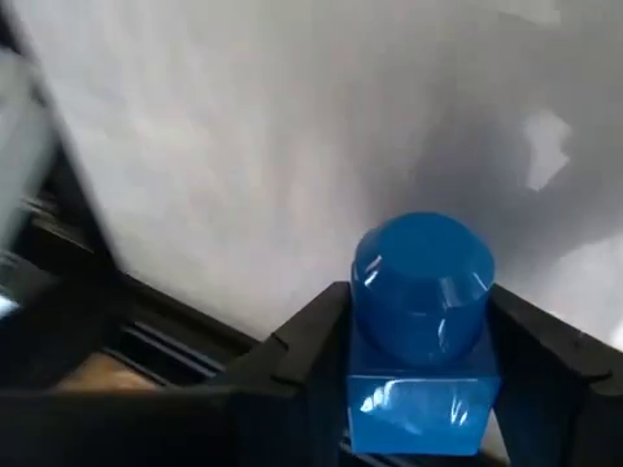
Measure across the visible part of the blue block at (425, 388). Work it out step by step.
Actual size ≈ 2.9 cm
Opposite edges: (346, 387), (497, 390)
Size in pixels = sqrt((497 - 346)^2 + (390 - 387)^2) = 151 px
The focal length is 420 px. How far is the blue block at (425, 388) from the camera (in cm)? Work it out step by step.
Depth = focal length * actual size / size in pixels = 420 * 2.9 / 151 = 8.1 cm
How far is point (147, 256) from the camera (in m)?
0.203
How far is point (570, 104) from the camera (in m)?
0.082
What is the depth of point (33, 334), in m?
0.184
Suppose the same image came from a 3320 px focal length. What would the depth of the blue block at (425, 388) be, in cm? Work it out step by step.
Depth = focal length * actual size / size in pixels = 3320 * 2.9 / 151 = 63.8 cm
